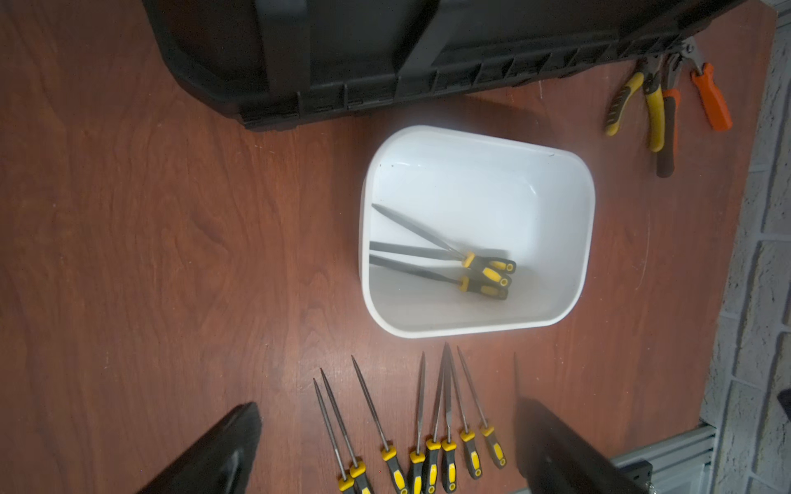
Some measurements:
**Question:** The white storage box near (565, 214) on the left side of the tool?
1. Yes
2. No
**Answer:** 2

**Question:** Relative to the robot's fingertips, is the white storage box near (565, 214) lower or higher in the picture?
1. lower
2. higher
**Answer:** 2

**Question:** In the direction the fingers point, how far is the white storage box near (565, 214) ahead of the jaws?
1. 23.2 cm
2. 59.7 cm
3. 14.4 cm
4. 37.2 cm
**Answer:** 1

